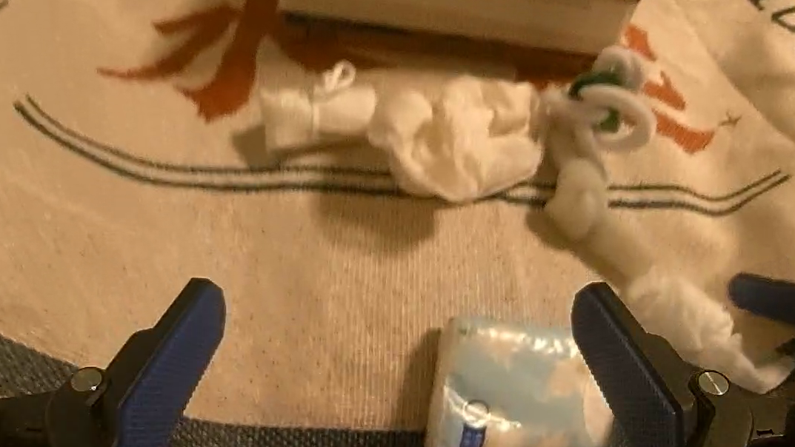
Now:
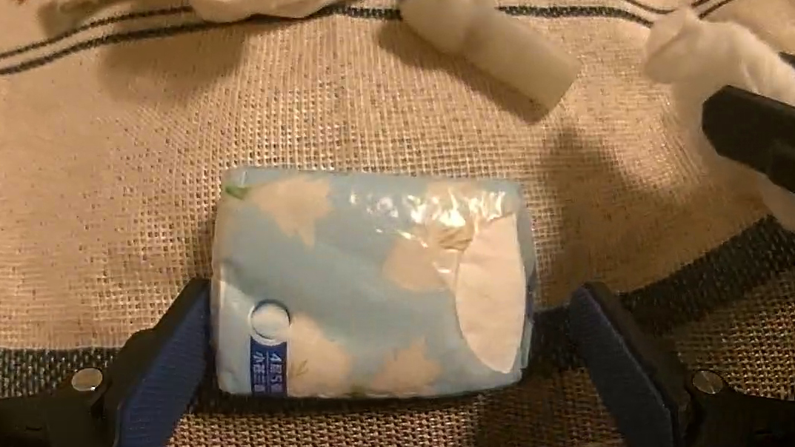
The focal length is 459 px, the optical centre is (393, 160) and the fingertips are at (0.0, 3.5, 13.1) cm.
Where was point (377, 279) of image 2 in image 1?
[542, 390]
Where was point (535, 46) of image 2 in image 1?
[632, 242]
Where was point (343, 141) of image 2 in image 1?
[509, 298]
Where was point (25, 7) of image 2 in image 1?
[215, 127]
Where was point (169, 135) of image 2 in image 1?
[385, 279]
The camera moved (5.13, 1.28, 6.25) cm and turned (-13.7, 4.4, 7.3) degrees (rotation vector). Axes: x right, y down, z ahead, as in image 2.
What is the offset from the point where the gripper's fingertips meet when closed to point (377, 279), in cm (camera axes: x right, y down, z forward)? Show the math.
Same point in image 1: (542, 390)
Lens distortion: too large to triangulate
Depth by eye ≈ 9.7 cm
Right of the camera = (x − centre x) × depth ÷ focal length = (377 − 393) × 9.7 ÷ 459 = -0.3 cm
Down from the camera = (y − centre y) × depth ÷ focal length = (279 − 160) × 9.7 ÷ 459 = 2.5 cm
Offset = (right, down, depth) − fingertips = (-0.3, 2.5, 9.7) − (0.0, 3.5, 13.1) = (-0.3, -1.0, -3.4) cm
If I closed now, would that point be between the fingertips? maybe
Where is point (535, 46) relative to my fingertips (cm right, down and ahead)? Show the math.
Same point in image 1: (632, 242)
Lens distortion: too large to triangulate
Depth by eye ≈ 13.7 cm
Right of the camera ≈ 4.5 cm
Down from the camera ≈ -3.6 cm
Offset = (right, down, depth) − fingertips = (4.5, -3.6, 13.7) − (0.0, 3.5, 13.1) = (4.5, -7.1, 0.6) cm
If I closed now, would that point be between the fingertips? no
